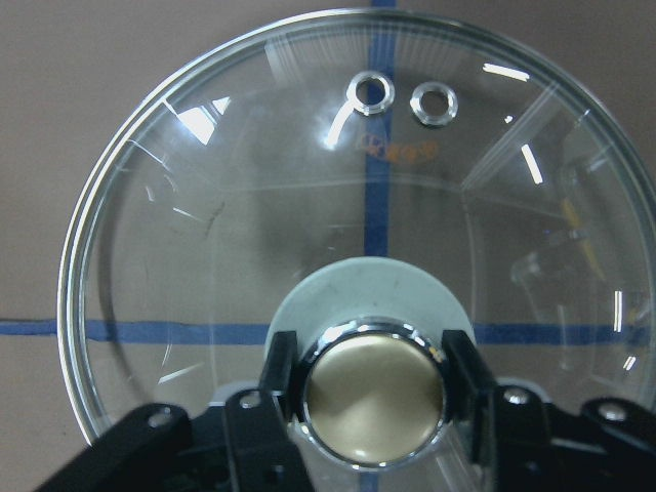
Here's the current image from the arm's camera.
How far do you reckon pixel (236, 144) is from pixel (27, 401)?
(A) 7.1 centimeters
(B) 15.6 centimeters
B
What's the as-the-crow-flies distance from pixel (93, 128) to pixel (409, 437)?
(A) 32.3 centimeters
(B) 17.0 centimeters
B
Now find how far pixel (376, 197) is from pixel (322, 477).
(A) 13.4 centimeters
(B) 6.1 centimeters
A
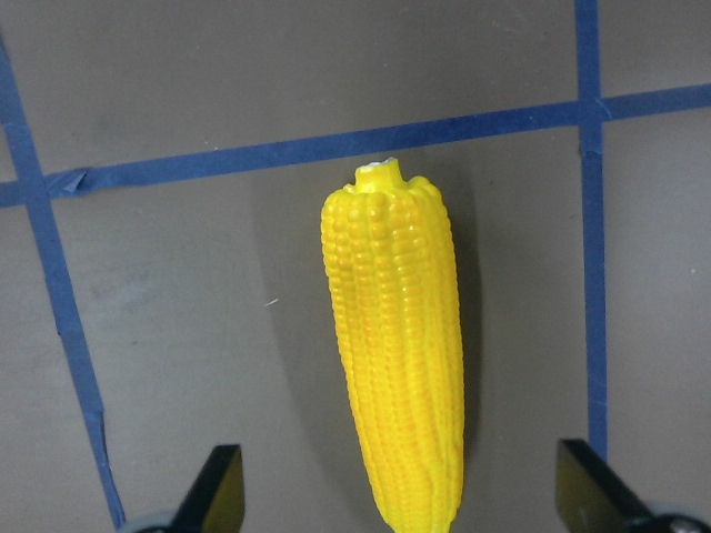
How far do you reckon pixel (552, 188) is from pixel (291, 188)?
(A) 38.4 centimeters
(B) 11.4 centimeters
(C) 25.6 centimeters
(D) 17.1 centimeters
B
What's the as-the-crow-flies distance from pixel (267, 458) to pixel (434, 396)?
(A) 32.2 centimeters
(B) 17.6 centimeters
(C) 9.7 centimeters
C
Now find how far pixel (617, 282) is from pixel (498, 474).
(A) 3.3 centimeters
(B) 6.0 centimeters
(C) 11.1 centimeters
C
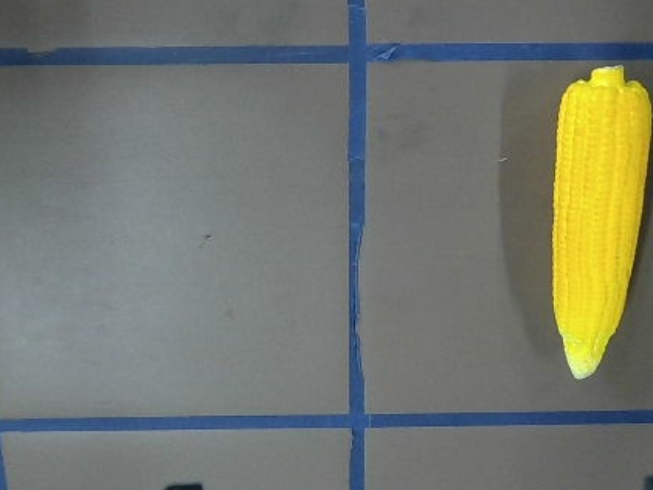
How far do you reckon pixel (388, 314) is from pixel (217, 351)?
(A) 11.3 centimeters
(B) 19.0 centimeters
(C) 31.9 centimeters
A
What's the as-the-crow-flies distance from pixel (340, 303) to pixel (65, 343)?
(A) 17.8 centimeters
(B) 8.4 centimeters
A
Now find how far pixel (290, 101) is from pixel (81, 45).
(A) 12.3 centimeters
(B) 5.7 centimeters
A
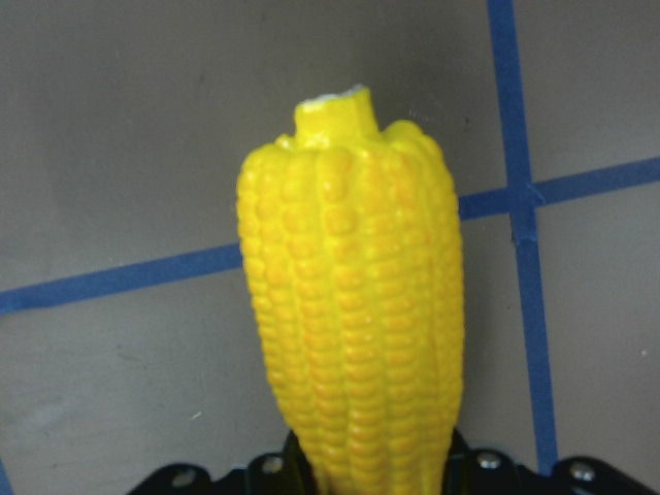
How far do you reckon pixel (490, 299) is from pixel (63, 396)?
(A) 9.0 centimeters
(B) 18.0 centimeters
B
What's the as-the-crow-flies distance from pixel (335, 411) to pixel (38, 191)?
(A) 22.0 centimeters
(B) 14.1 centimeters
B
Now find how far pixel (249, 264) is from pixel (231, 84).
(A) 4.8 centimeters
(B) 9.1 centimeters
B
